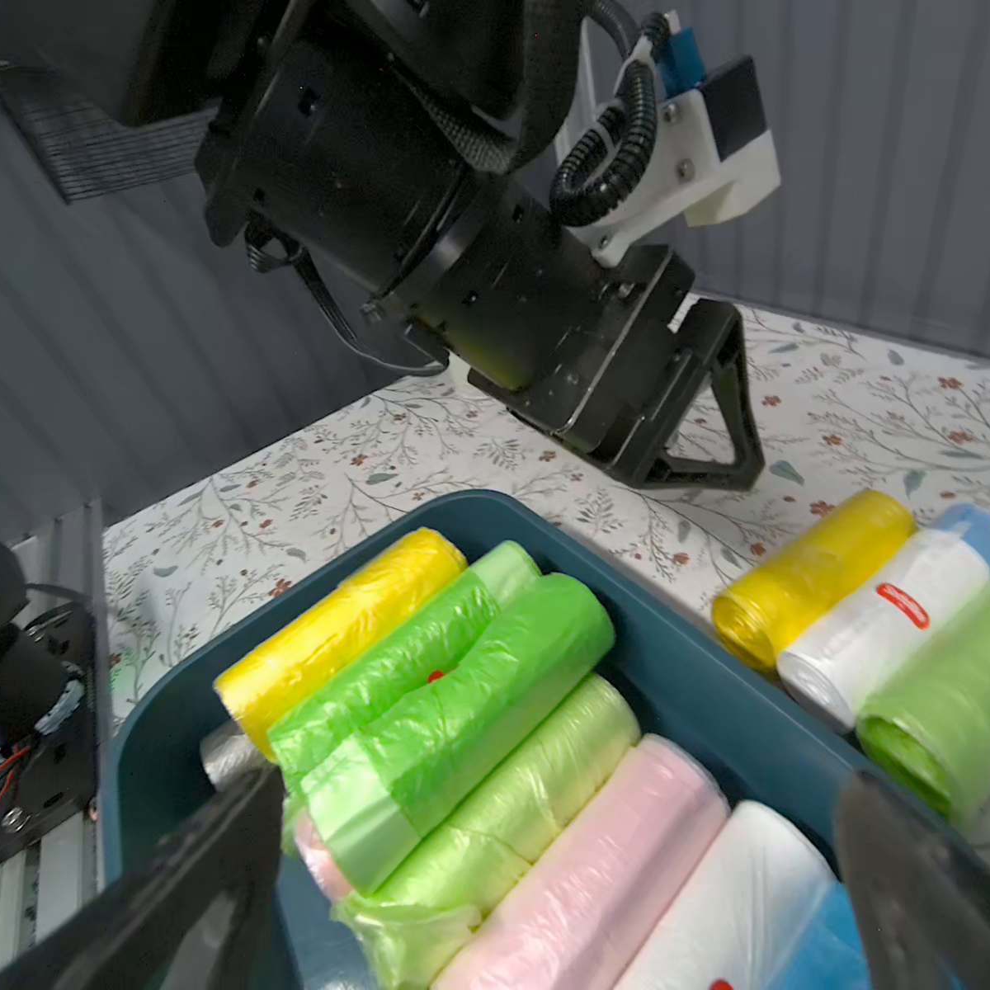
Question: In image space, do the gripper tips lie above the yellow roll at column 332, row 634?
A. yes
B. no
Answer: B

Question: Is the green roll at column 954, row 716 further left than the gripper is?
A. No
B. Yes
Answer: A

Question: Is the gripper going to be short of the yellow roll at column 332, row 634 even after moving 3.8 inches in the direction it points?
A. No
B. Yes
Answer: B

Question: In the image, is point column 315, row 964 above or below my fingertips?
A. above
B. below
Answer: B

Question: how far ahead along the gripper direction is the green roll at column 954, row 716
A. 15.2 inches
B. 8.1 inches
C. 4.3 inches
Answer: C

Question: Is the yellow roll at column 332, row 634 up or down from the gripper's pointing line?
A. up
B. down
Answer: B

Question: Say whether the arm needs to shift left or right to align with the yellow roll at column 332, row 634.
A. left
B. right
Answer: A

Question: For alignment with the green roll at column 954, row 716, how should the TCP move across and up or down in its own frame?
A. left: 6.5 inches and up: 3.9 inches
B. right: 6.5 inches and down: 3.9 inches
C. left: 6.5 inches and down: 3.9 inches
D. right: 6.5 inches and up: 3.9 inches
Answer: B

